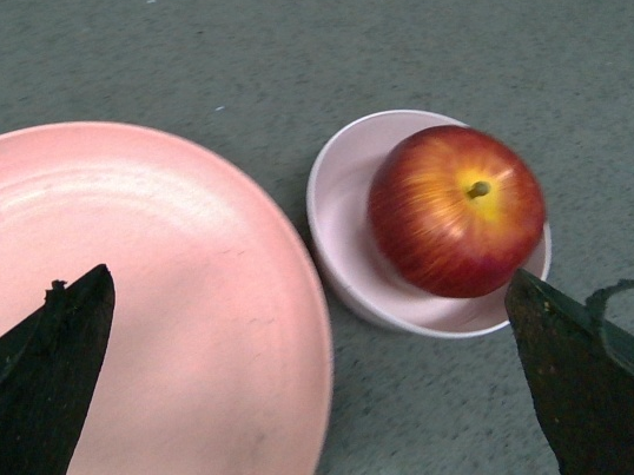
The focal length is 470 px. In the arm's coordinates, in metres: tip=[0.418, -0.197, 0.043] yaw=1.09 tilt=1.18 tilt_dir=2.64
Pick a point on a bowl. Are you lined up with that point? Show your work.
Bowl: pixel (335, 216)
Going straight down, the gripper lands at: (258, 423)
Gap right in the picture ~ 0.037 m
Gap up in the picture ~ 0.098 m
Picture right, in the arm's axes = (cos(yaw), sin(yaw)) = (cos(1.09), sin(1.09)) = (0.462, 0.887)
Picture up, in the arm's axes = (-sin(yaw), cos(yaw)) = (-0.887, 0.462)
Move = gap right * picture right + gap up * picture up = 0.037 * (0.462, 0.887) + 0.098 * (-0.887, 0.462) = (-0.070, 0.078) m
Goal = tip + move = (0.418, -0.197) + (-0.070, 0.078) = (0.348, -0.119) m
Length of the move = sqrt((-0.070)**2 + 0.078**2) = 0.105 m
Lined up (within 0.02 m)? 0.105 >= 0.02, so no
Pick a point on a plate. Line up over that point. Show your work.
Plate: pixel (213, 383)
Going straight down, the gripper lands at: (258, 423)
Gap right in the picture ~ -0.021 m
Gap up in the picture ~ 0.015 m
Picture right, in the arm's axes = (cos(yaw), sin(yaw)) = (cos(1.09), sin(1.09)) = (0.462, 0.887)
Picture up, in the arm's axes = (-sin(yaw), cos(yaw)) = (-0.887, 0.462)
Move = gap right * picture right + gap up * picture up = -0.021 * (0.462, 0.887) + 0.015 * (-0.887, 0.462) = (-0.023, -0.012) m
Goal = tip + move = (0.418, -0.197) + (-0.023, -0.012) = (0.395, -0.209) m
Length of the move = sqrt((-0.023)**2 + (-0.012)**2) = 0.026 m
Lined up before moving (within 0.02 m)? 0.026 >= 0.02, so no
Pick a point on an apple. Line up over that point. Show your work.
Apple: pixel (455, 203)
Going straight down, the gripper lands at: (258, 423)
Gap right in the picture ~ 0.073 m
Gap up in the picture ~ 0.070 m
Picture right, in the arm's axes = (cos(yaw), sin(yaw)) = (cos(1.09), sin(1.09)) = (0.462, 0.887)
Picture up, in the arm's axes = (-sin(yaw), cos(yaw)) = (-0.887, 0.462)
Move = gap right * picture right + gap up * picture up = 0.073 * (0.462, 0.887) + 0.070 * (-0.887, 0.462) = (-0.028, 0.097) m
Goal = tip + move = (0.418, -0.197) + (-0.028, 0.097) = (0.390, -0.100) m
Length of the move = sqrt((-0.028)**2 + 0.097**2) = 0.101 m
Lined up before moving (within 0.02 m)? 0.101 >= 0.02, so no
